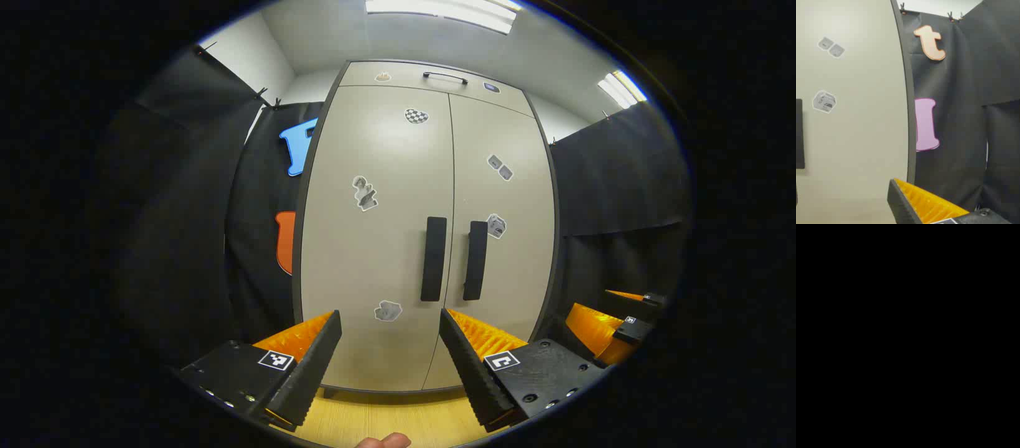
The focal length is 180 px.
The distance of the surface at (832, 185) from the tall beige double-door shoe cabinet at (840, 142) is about 9.7 centimetres.
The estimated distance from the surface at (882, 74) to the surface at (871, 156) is 17.4 centimetres.
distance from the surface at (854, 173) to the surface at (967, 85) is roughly 66.4 centimetres
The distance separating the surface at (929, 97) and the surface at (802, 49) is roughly 52.6 centimetres.
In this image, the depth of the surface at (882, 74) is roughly 32.8 centimetres.
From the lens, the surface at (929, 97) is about 72.0 centimetres away.
